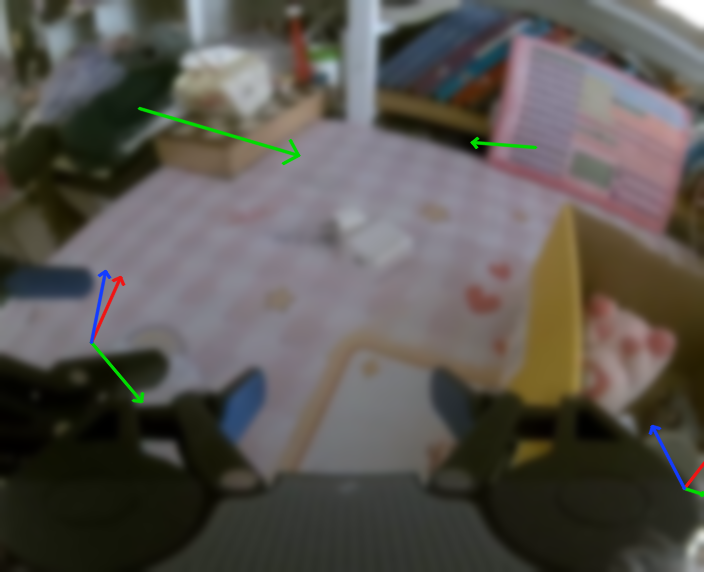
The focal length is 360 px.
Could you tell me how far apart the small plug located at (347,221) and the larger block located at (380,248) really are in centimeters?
4.7
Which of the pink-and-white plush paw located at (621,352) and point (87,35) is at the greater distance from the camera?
point (87,35)
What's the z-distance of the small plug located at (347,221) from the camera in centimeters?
33.8
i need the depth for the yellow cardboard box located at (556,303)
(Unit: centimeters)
18.5
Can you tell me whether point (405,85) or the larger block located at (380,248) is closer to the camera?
larger block located at (380,248)
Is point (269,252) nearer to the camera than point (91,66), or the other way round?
point (269,252)
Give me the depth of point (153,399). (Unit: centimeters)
23.4
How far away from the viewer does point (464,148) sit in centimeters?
55.0
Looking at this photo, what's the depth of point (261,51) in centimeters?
52.1
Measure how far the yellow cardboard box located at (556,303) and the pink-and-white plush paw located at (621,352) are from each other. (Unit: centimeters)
7.8
